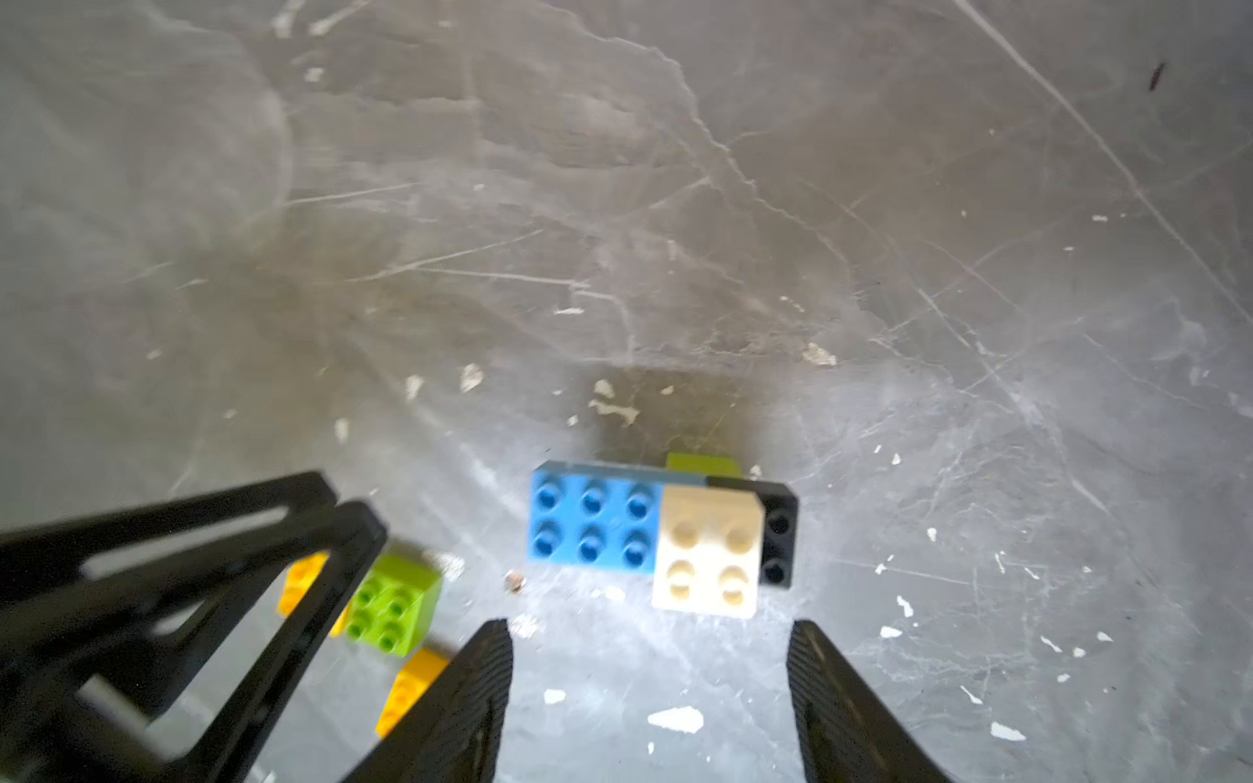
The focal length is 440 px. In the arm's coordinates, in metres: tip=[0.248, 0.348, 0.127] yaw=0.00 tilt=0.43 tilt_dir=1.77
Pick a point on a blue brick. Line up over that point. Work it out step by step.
Blue brick: at (594, 501)
Going straight down, the gripper lands at: (656, 565)
Offset right in the image: about -0.023 m
Offset up in the image: about 0.013 m
Image right, in the arm's axes = (cos(yaw), sin(yaw)) = (cos(0.00), sin(0.00)) = (1.000, 0.000)
Image up, in the arm's axes = (-sin(yaw), cos(yaw)) = (0.000, 1.000)
Move = offset right * image right + offset up * image up = -0.023 * (1.000, 0.000) + 0.013 * (0.000, 1.000) = (-0.023, 0.013) m
Target = tip + move = (0.248, 0.348) + (-0.023, 0.013) = (0.225, 0.361) m
Distance to move = sqrt((-0.023)^2 + 0.013^2) = 0.026 m
Lined up before moving (within 0.02 m)? 0.026 >= 0.02, so no
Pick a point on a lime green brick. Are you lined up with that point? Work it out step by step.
Lime green brick: at (398, 594)
Going straight down, the gripper lands at: (656, 565)
Offset right in the image: about -0.126 m
Offset up in the image: about -0.043 m
Image right, in the arm's axes = (cos(yaw), sin(yaw)) = (cos(0.00), sin(0.00)) = (1.000, 0.000)
Image up, in the arm's axes = (-sin(yaw), cos(yaw)) = (0.000, 1.000)
Move = offset right * image right + offset up * image up = -0.126 * (1.000, 0.000) + (-0.043) * (0.000, 1.000) = (-0.126, -0.043) m
Target = tip + move = (0.248, 0.348) + (-0.126, -0.043) = (0.122, 0.305) m
Distance to move = sqrt((-0.126)^2 + (-0.043)^2) = 0.133 m
Lined up (within 0.02 m)? 0.133 >= 0.02, so no
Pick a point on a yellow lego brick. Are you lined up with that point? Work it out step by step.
Yellow lego brick: at (415, 673)
Going straight down, the gripper lands at: (656, 565)
Offset right in the image: about -0.122 m
Offset up in the image: about -0.082 m
Image right, in the arm's axes = (cos(yaw), sin(yaw)) = (cos(0.00), sin(0.00)) = (1.000, 0.000)
Image up, in the arm's axes = (-sin(yaw), cos(yaw)) = (0.000, 1.000)
Move = offset right * image right + offset up * image up = -0.122 * (1.000, 0.000) + (-0.082) * (0.000, 1.000) = (-0.122, -0.082) m
Target = tip + move = (0.248, 0.348) + (-0.122, -0.082) = (0.126, 0.266) m
Distance to move = sqrt((-0.122)^2 + (-0.082)^2) = 0.147 m
Lined up (within 0.02 m)? 0.147 >= 0.02, so no
